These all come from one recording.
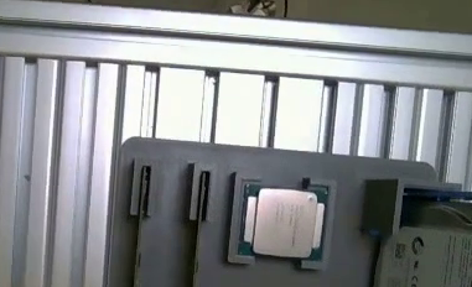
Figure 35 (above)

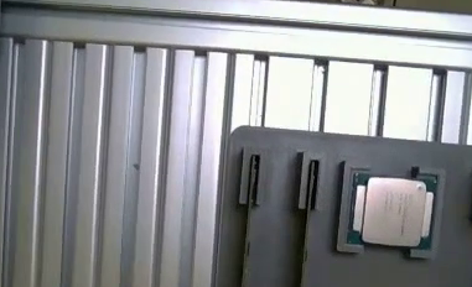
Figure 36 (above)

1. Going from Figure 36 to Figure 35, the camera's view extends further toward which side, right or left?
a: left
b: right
b
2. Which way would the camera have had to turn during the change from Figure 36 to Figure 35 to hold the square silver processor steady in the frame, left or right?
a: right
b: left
b
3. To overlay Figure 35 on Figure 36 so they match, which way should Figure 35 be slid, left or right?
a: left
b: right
b
